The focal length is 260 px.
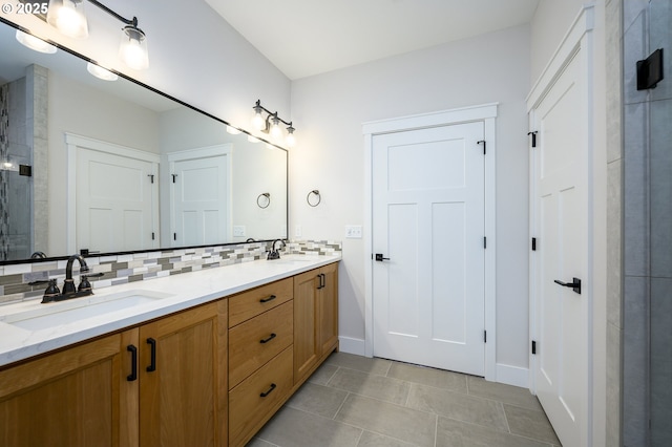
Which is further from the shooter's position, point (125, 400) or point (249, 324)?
point (249, 324)

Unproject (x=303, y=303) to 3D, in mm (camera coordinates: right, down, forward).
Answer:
(-240, 601, 1971)

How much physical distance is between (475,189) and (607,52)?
119cm

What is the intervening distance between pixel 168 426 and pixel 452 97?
2754 mm

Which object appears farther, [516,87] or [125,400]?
[516,87]

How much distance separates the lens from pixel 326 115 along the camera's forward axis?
2.69 m

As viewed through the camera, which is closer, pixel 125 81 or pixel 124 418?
pixel 124 418

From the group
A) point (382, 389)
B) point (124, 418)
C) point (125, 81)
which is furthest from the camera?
point (382, 389)

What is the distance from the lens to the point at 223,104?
2.04 metres

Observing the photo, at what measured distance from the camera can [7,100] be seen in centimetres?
103

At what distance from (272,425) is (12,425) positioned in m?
1.28

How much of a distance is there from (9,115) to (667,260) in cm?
246

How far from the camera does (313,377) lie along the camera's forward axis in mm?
2131

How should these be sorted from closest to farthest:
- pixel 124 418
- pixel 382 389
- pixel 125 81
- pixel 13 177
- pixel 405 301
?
pixel 124 418
pixel 13 177
pixel 125 81
pixel 382 389
pixel 405 301

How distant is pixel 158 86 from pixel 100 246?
0.98 meters

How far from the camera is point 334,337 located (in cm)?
251

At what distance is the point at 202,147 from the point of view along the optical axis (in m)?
1.85

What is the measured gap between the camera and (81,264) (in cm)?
111

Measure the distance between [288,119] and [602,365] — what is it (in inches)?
115

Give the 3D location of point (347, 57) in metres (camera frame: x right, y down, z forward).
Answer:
(0.10, -1.56, 2.46)

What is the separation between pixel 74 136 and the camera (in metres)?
1.21

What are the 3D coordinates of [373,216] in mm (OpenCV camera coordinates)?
(351, -64, 2480)

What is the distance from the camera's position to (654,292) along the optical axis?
0.90 meters
